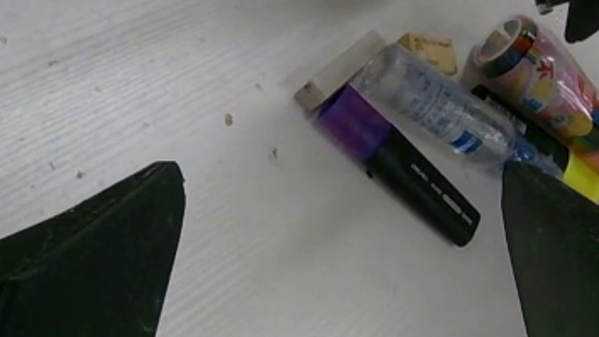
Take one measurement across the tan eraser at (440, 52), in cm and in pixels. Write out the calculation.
True size ≈ 3.5 cm
Edges: (409, 32), (458, 63)
Size in pixels = √((458 - 409)² + (63 - 32)²) = 58 px
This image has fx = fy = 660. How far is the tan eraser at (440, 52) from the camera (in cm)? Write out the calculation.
Depth = focal length × true size / size in pixels = 660 × 3.5 / 58 = 39.8 cm
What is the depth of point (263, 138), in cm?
31.4
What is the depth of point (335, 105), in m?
0.33
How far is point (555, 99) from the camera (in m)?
0.39
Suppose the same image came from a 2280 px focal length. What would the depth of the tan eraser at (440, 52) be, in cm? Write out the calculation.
Depth = focal length × true size / size in pixels = 2280 × 3.5 / 58 = 137.6 cm
